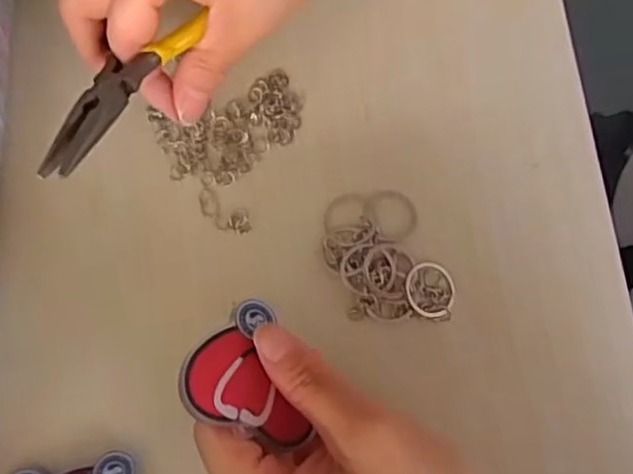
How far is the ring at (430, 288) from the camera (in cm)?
28.6
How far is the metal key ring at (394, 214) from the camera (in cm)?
29.6
